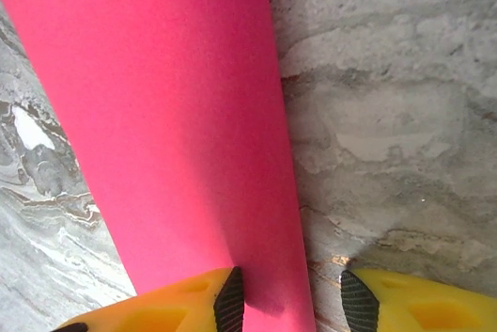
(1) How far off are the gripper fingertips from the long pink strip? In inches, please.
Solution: approximately 2.9 inches
